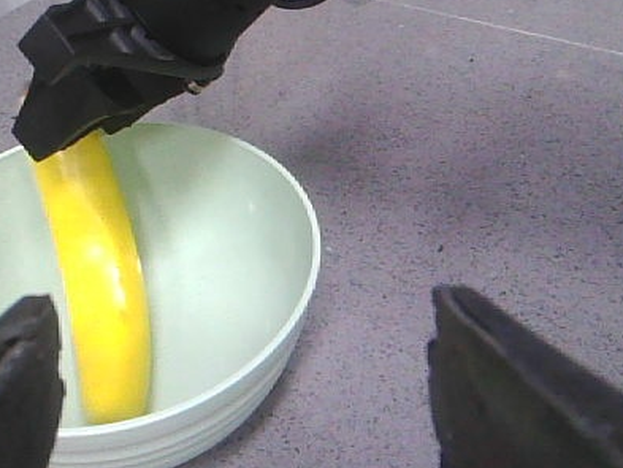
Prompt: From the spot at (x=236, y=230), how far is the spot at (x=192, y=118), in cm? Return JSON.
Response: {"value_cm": 18.3}

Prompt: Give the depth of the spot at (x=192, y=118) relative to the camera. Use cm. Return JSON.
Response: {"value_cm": 57.7}

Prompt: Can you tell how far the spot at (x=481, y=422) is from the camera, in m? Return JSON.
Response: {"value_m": 0.101}

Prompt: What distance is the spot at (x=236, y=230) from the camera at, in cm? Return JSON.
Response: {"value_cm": 42.3}

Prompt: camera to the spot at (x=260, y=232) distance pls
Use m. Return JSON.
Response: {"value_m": 0.409}

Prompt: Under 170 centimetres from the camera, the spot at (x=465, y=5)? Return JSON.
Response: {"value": true}

